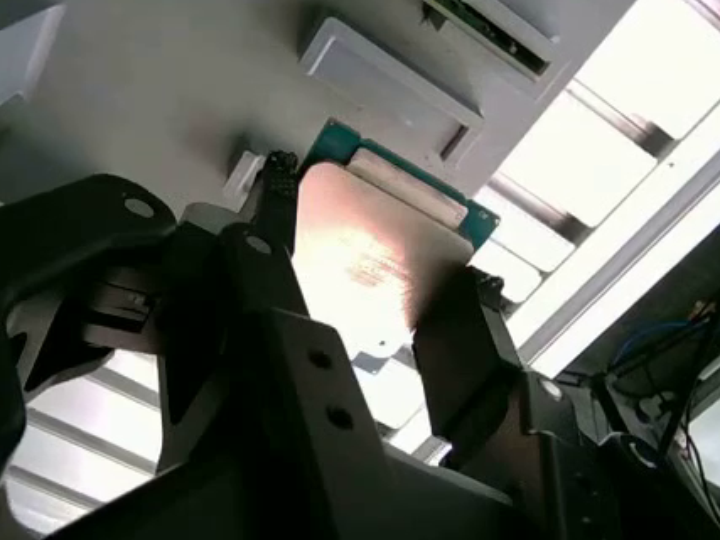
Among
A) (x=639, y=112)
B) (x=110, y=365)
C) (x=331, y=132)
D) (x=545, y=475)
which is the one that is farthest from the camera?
(x=110, y=365)

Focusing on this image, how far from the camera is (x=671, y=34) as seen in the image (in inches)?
8.45

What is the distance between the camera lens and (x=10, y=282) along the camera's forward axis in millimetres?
79

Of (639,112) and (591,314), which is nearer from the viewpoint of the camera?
(639,112)

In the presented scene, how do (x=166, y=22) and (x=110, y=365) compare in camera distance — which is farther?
(x=110, y=365)

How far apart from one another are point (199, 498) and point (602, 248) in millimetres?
215

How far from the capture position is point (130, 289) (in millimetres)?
101

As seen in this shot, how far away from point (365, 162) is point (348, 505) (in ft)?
0.282

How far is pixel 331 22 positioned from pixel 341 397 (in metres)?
0.139

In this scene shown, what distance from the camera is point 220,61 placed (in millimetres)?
206

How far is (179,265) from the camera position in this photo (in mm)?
104

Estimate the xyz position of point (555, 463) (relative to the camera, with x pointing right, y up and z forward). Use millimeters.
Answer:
(27, -27, 94)

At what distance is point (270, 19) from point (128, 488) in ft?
0.745

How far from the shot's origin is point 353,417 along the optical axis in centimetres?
7.9

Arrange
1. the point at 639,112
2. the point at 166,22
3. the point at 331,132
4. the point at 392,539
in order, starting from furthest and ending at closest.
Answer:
the point at 639,112 > the point at 166,22 > the point at 331,132 > the point at 392,539

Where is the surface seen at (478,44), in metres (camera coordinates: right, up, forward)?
(0.032, 0.061, 0.185)

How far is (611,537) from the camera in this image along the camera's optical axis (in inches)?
3.32

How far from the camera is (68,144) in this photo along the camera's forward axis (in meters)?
0.218

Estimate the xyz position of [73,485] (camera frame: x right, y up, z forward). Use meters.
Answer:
(-0.138, -0.104, 0.311)

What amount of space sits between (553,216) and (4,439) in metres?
0.216

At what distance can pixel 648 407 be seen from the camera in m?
1.346

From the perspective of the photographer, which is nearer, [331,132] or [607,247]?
[331,132]

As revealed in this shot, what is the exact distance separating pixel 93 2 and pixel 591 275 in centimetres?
19.6
